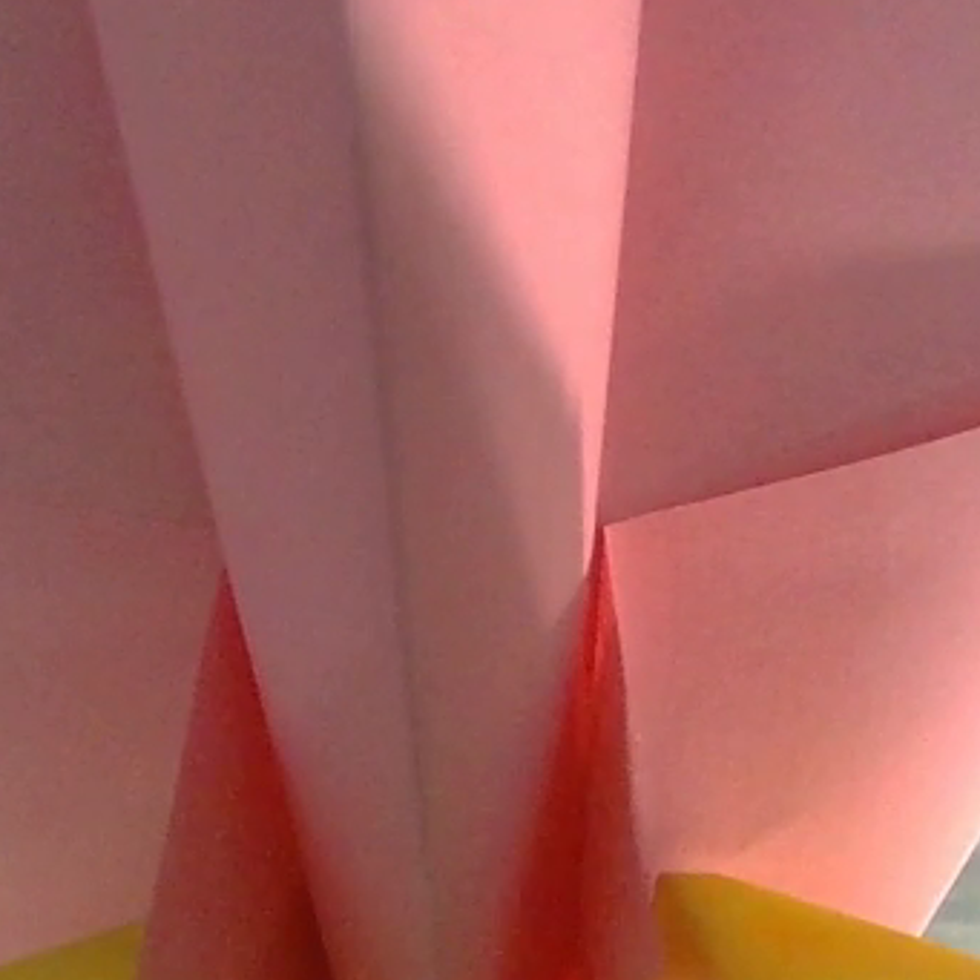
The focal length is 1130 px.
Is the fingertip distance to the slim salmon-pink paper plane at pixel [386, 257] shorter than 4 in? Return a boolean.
True
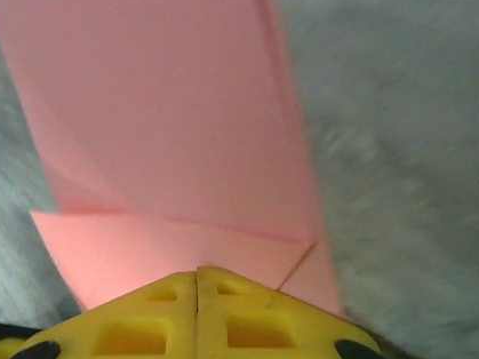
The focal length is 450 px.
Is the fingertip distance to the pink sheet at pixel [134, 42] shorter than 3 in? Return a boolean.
True
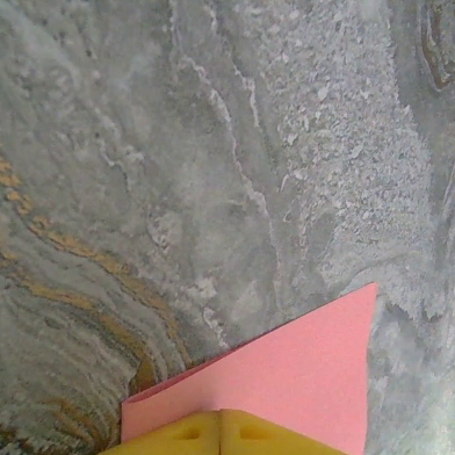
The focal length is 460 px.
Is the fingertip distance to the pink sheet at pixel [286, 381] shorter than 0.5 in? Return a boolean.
False
